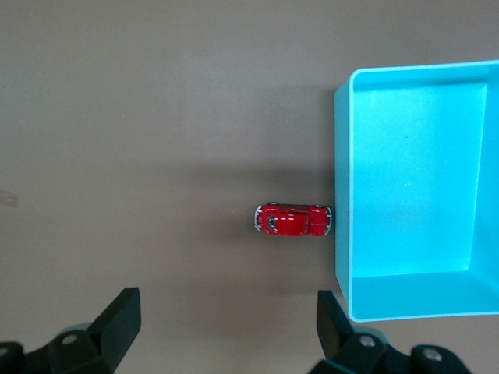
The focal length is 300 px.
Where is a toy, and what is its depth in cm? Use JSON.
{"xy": [291, 220], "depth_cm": 42.9}
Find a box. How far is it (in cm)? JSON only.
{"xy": [343, 195], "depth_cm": 40.4}
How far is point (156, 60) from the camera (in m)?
0.426
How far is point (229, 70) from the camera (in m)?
0.428
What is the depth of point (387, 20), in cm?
41.4
